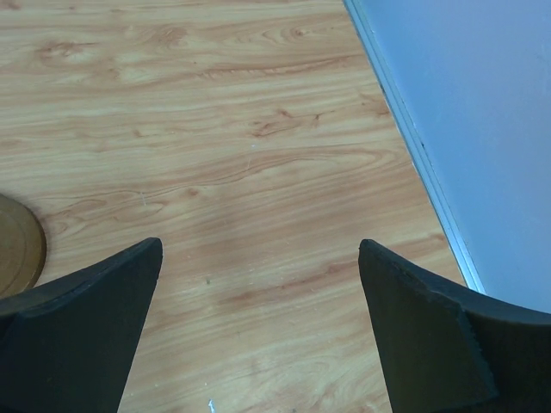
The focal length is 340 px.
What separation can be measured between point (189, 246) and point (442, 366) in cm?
26.4

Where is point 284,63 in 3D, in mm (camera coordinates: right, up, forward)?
(14, 172, 407)

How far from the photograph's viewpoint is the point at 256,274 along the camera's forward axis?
32.0cm

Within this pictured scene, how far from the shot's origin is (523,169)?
34.4 centimetres

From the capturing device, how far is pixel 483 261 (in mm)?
409

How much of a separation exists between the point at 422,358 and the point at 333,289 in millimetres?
249

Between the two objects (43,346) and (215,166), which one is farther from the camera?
(215,166)

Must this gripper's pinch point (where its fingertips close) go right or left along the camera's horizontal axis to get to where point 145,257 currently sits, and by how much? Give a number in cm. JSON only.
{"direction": "left", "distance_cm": 4.4}

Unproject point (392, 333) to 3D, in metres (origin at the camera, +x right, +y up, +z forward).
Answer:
(0.039, -0.043, 0.110)

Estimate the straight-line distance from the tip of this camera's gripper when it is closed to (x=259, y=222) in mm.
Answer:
188

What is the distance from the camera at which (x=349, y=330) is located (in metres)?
0.323

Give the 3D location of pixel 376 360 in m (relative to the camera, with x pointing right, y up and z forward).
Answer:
(0.100, -0.150, 0.320)

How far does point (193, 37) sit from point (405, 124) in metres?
0.288

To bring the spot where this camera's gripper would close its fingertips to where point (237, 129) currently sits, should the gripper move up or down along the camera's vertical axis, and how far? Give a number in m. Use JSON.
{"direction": "up", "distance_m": 0.101}

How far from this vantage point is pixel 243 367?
29.2cm

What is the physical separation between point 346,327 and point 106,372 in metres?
0.262

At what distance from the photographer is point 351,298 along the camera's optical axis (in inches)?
13.13

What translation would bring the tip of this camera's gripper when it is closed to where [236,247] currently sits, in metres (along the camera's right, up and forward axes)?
(-0.029, -0.022, 0.175)

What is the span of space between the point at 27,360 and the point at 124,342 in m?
0.047

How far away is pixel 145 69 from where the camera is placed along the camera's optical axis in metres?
0.362

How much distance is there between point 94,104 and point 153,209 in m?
0.128

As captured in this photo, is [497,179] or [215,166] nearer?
[215,166]

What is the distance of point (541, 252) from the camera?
1.132 feet

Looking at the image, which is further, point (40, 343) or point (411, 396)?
point (411, 396)

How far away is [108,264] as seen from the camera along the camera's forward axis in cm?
10.9

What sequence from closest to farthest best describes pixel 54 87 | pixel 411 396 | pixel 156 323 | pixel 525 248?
1. pixel 411 396
2. pixel 156 323
3. pixel 54 87
4. pixel 525 248

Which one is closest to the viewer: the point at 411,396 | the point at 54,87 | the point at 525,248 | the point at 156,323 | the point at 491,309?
the point at 491,309
